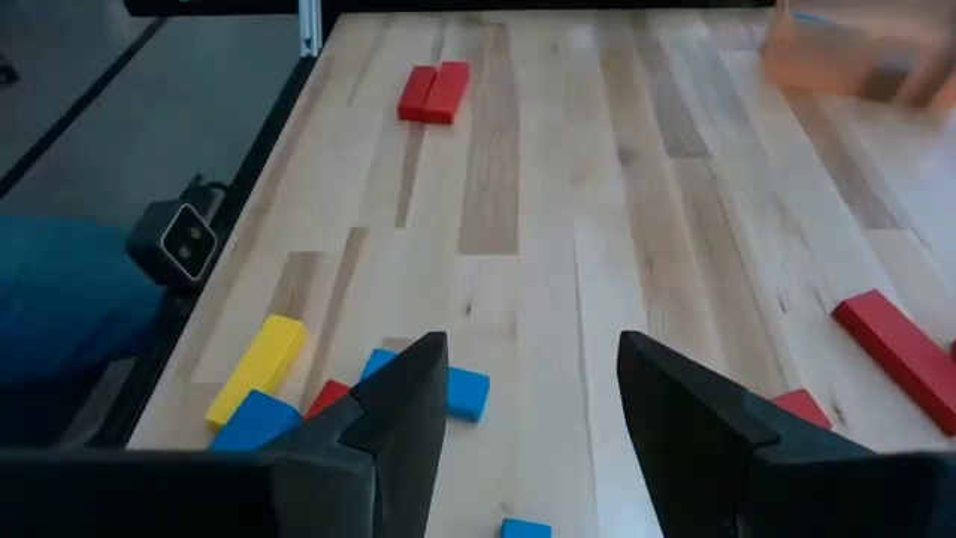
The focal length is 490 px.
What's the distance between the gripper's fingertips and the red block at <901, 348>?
30.4 cm from the fingertips.
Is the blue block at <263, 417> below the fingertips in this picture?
Yes.
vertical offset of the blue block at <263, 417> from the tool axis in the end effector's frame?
The up/down offset of the blue block at <263, 417> from the tool axis, in the end effector's frame, is 11.1 cm down.
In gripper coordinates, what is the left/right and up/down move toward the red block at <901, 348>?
The sideways and vertical offset from the gripper's axis to the red block at <901, 348> is 24.1 cm to the right and 9.0 cm down.
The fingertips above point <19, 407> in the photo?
Yes.
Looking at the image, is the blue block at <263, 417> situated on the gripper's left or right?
Left, as far as I can tell.
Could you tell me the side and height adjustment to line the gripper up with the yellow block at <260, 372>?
Adjust 14.8 cm to the left and 10.5 cm down.
